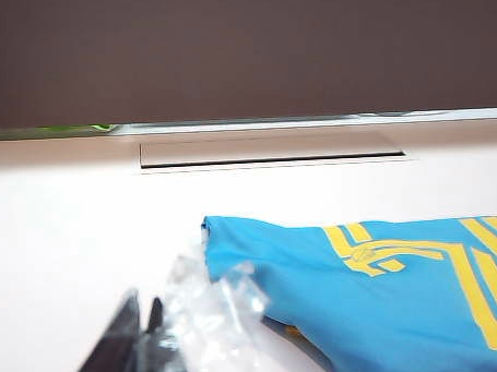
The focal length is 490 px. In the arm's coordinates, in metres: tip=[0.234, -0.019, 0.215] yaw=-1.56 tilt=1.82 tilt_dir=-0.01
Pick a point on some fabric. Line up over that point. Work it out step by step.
Fabric: at (417, 298)
Where the gripper would land: below the picture
Error right in the picture ≈ 0.174 m
Error up in the picture ≈ 0.244 m
Picture right, in the arm's axes = (cos(yaw), sin(yaw)) = (cos(-1.56), sin(-1.56)) = (0.011, -1.000)
Picture up, in the arm's axes = (-sin(yaw), cos(yaw)) = (1.000, 0.011)
Move = error right * picture right + error up * picture up = 0.174 * (0.011, -1.000) + 0.244 * (1.000, 0.011) = (0.246, -0.171) m
Target = tip + move = (0.234, -0.019) + (0.246, -0.171) = (0.480, -0.190) m
Distance to move = sqrt(0.246^2 + (-0.171)^2) = 0.300 m
Lined up to begin with (within 0.02 m)? 0.300 >= 0.02, so no
